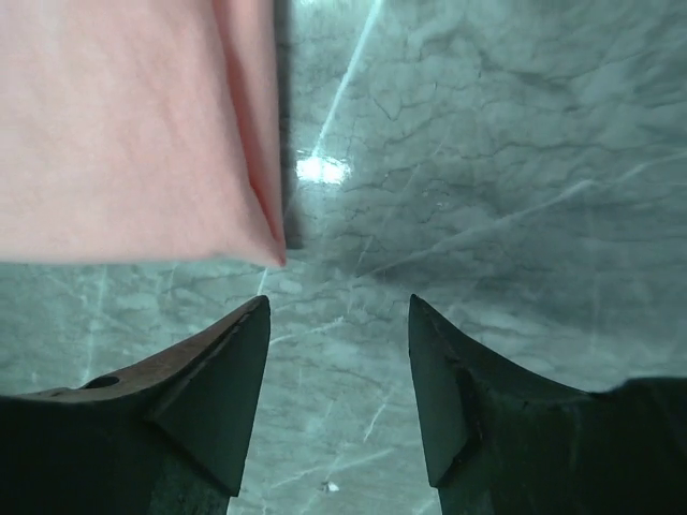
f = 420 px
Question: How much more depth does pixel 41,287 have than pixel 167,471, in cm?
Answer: 15.8 cm

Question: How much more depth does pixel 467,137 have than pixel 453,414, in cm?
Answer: 5.5 cm

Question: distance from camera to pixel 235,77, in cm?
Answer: 13.2 cm

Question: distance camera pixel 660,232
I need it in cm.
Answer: 13.3 cm

